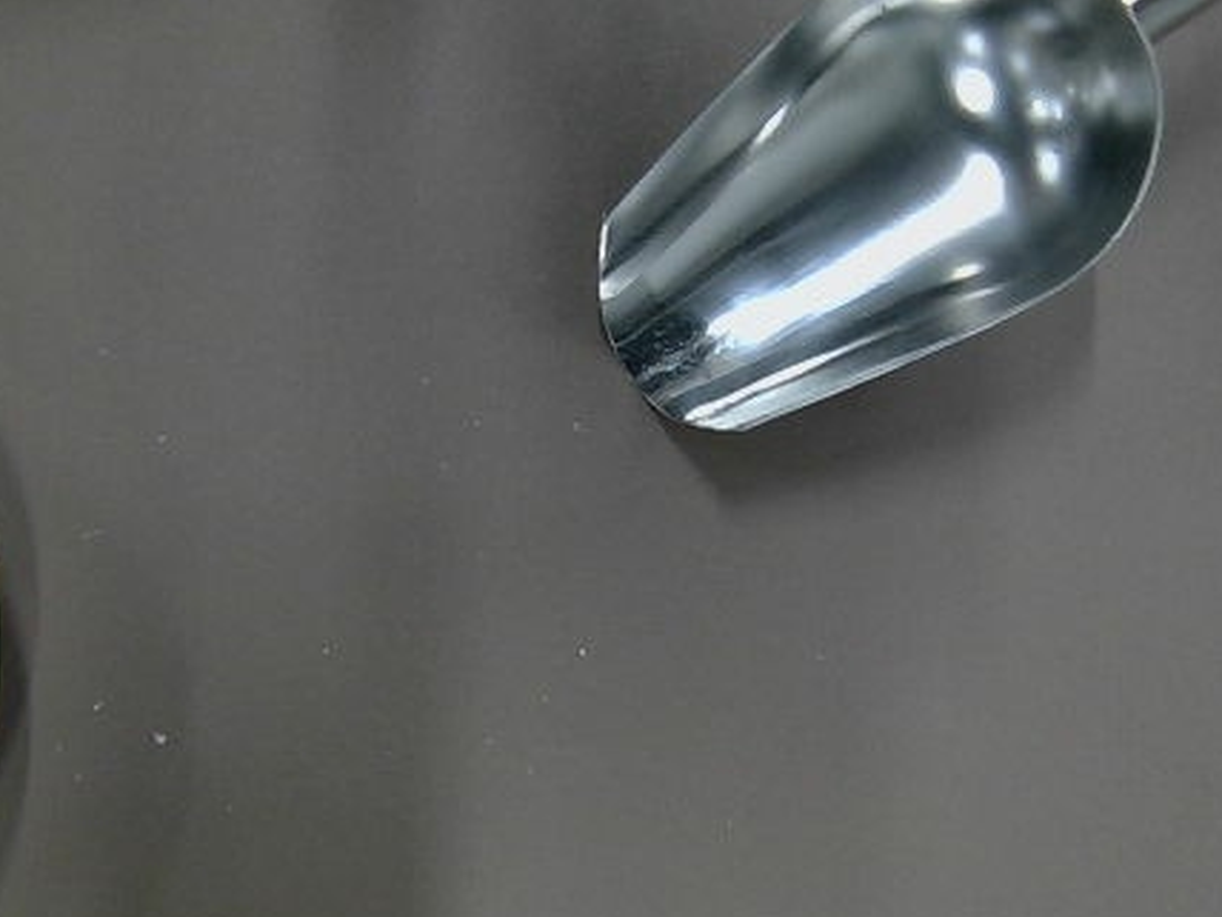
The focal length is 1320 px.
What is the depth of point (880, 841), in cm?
35.8
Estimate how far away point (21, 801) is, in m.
0.364
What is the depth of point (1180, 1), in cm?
33.0
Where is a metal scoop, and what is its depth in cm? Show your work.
Position in the image: (932, 152)
Endpoints: (811, 10), (1063, 283)
Size in the image = √((1063 - 811)² + (283 - 10)²) = 372 px
Physical size ≈ 9.5 cm
Depth = focal length · physical size / size in the image = 1320 · 9.5 / 372 = 33.7 cm
